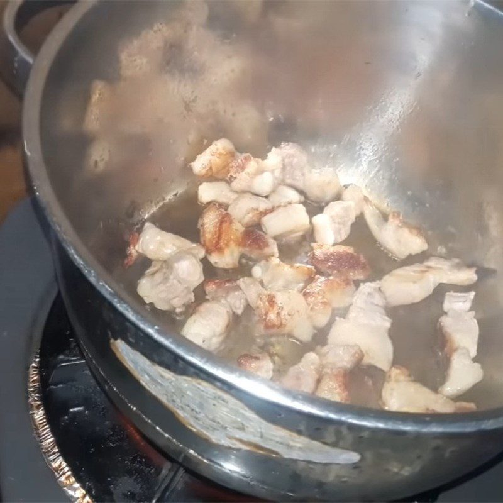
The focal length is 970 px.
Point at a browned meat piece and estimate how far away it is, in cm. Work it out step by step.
Location: (415, 395)
Opposite edges: (383, 385), (473, 409)
Apparent size = sqrt((473 - 383)^2 + (409 - 385)^2) = 93 px
Real size: about 4.3 cm
Distance from the camera = focal length * real size / apparent size = 970 * 4.3 / 93 = 44.8 cm
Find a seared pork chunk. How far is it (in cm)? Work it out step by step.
Location: (424, 279)
Opposite edges: (382, 290), (474, 268)
Apparent size = sqrt((474 - 382)^2 + (290 - 268)^2) = 95 px
Real size: about 4.9 cm
Distance from the camera = focal length * real size / apparent size = 970 * 4.9 / 95 = 50.0 cm
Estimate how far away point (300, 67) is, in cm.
53.5
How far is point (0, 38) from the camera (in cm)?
41.9
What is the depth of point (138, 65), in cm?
48.7
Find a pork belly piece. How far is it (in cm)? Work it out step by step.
Location: (459, 344)
Opposite edges: (459, 293), (461, 393)
Apparent size = sqrt((461 - 459)^2 + (393 - 293)^2) = 100 px
Real size: about 5.1 cm
Distance from the camera = focal length * real size / apparent size = 970 * 5.1 / 100 = 49.5 cm
